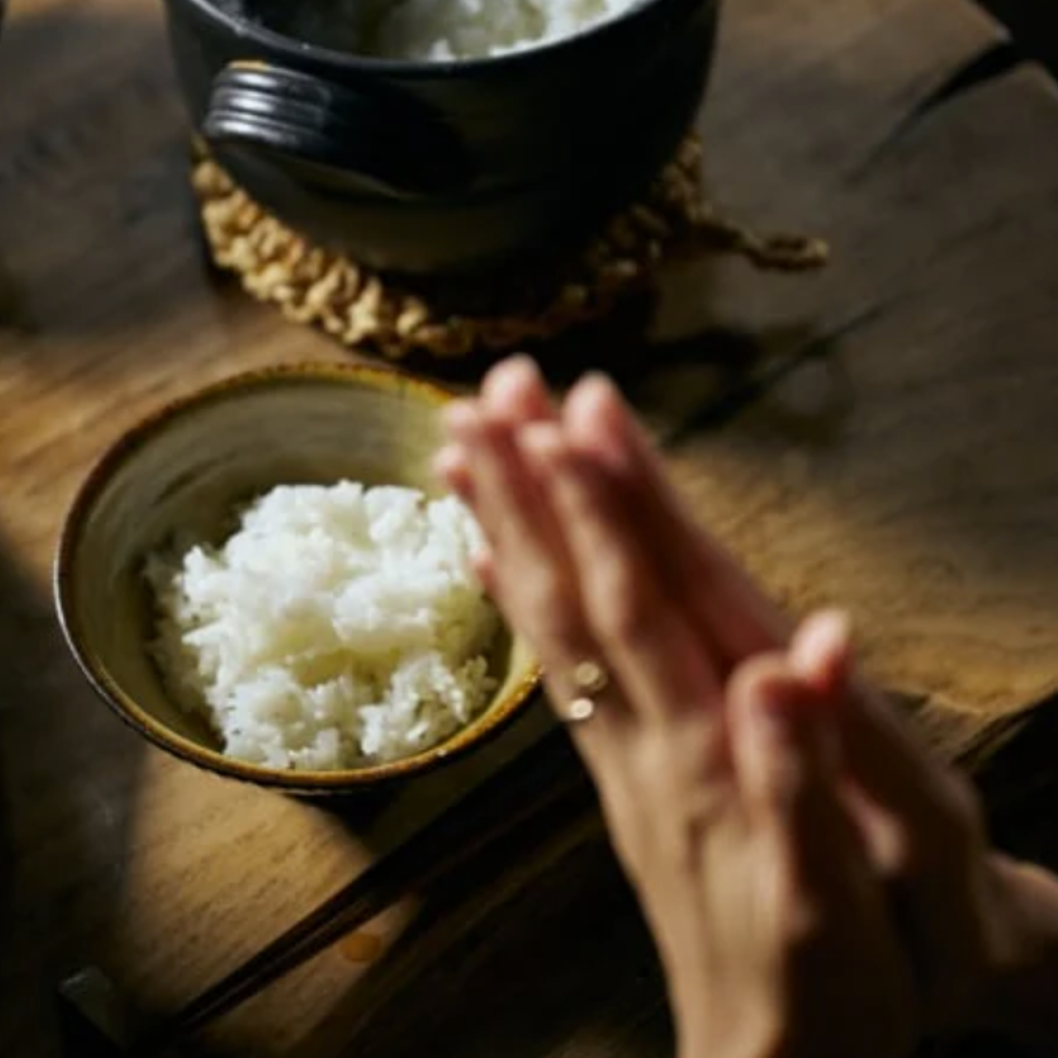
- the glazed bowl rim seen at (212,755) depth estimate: 0.793m.
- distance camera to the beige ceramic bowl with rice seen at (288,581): 0.828m.
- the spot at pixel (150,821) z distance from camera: 0.840m.
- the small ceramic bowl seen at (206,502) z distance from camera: 0.868m.
